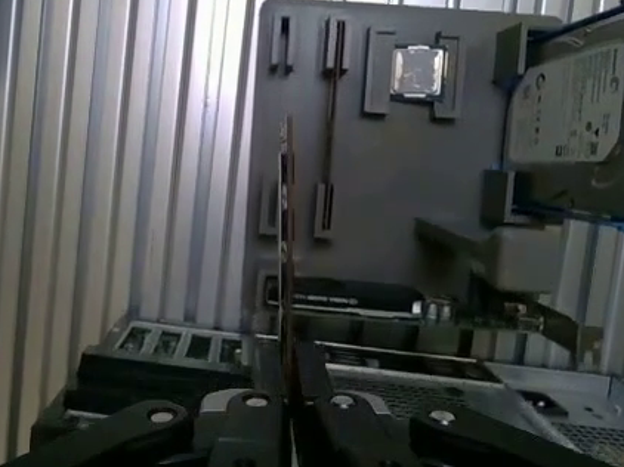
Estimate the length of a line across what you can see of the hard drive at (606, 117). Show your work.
Actual span: about 9.8 cm
Edges: (594, 216), (620, 17)
Span in the image = sqrt((620 - 594)^2 + (216 - 17)^2) = 201 px
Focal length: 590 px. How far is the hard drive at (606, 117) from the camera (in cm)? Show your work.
Distance from the camera = focal length * actual span / span in the image = 590 * 9.8 / 201 = 28.8 cm
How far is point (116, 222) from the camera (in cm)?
40.7
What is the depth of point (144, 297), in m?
0.41
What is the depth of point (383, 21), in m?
0.39
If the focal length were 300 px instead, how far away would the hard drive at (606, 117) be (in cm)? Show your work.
Distance from the camera = focal length * actual span / span in the image = 300 * 9.8 / 201 = 14.6 cm
